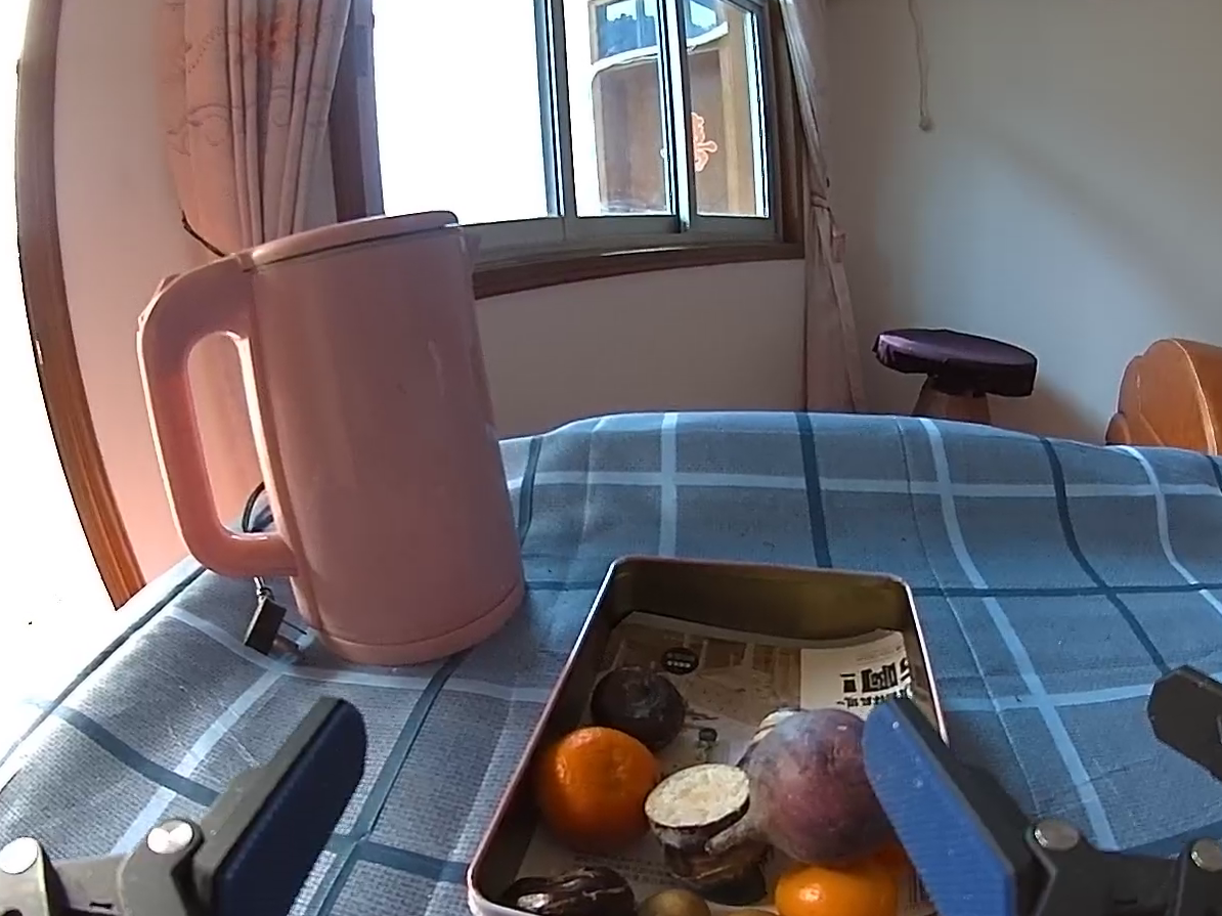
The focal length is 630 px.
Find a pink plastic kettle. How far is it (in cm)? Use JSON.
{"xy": [353, 323], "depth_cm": 26.0}
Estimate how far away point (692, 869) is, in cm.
18.3
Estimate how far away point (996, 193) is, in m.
1.867
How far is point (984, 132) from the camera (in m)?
1.777
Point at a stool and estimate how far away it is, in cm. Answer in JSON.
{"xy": [967, 369], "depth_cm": 178.1}
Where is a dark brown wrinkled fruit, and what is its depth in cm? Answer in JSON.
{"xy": [638, 702], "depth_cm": 25.6}
